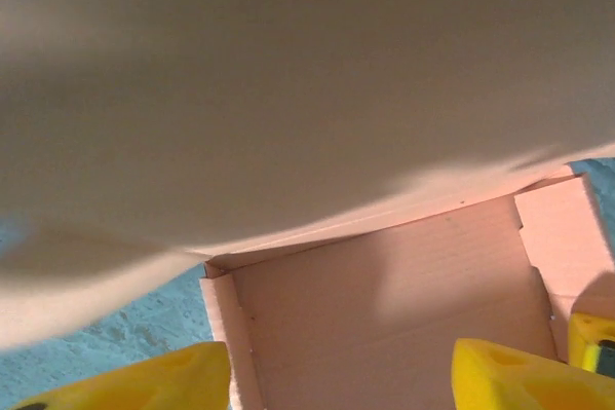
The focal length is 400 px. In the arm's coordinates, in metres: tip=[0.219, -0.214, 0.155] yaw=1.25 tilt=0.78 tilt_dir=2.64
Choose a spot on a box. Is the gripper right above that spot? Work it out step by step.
Box: pixel (341, 329)
Where the gripper would land: (303, 354)
Error right in the picture ≈ 0.016 m
Error up in the picture ≈ 0.011 m
Picture right, in the arm's axes = (cos(yaw), sin(yaw)) = (cos(1.25), sin(1.25)) = (0.315, 0.949)
Picture up, in the arm's axes = (-sin(yaw), cos(yaw)) = (-0.949, 0.315)
Move = error right · picture right + error up · picture up = 0.016 · (0.315, 0.949) + 0.011 · (-0.949, 0.315) = (-0.005, 0.019) m
Goal = tip + move = (0.219, -0.214) + (-0.005, 0.019) = (0.214, -0.195) m
Length of the move = √((-0.005)² + 0.019²) = 0.01965 m
Lined up (within 0.02 m)? 0.01965 < 0.02, so yes
